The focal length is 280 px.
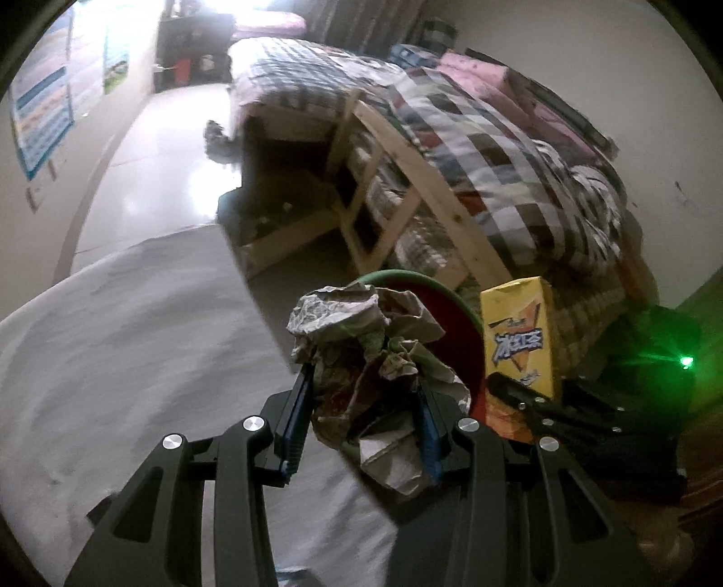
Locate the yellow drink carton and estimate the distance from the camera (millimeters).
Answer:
(519,334), 178 millimeters

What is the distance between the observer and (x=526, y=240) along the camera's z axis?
0.446m

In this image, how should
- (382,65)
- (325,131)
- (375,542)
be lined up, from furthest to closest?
(382,65) > (325,131) > (375,542)

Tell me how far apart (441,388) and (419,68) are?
0.887m

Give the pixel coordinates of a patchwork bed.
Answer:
(474,149)

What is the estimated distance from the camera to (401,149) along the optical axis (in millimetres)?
481

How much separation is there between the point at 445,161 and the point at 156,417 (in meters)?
0.665

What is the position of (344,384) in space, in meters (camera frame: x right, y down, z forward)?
(-0.007, 0.030, 0.102)

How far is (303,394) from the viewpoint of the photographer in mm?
94

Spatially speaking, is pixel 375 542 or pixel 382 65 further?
pixel 382 65

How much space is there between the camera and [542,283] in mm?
172

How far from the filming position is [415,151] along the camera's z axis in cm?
45.8

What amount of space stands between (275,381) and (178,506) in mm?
225

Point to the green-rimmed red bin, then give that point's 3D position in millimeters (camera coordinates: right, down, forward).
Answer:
(456,312), at (131, 11, 375)

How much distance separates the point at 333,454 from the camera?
0.792 feet

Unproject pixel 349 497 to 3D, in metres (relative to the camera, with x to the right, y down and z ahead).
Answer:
(-0.013, 0.187, 0.222)

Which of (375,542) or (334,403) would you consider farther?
(375,542)

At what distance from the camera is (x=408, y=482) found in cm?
8.8

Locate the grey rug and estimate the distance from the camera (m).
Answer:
(135, 339), 0.223 m

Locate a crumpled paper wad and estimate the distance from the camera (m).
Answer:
[370,357], 0.098 m

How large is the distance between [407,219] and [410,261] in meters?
0.085

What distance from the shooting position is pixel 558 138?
1233 mm
